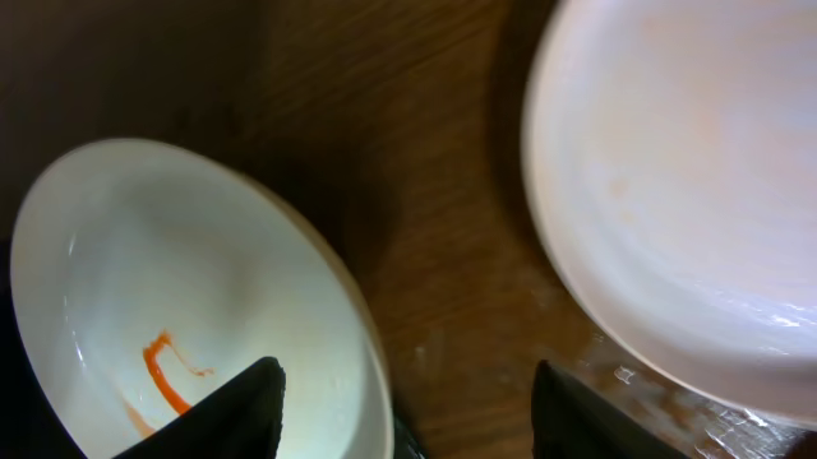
[INFO] tool tip to the plate near x=180, y=279 along axis: 8.2 centimetres
[INFO] required lateral move for the plate near x=180, y=279: Left
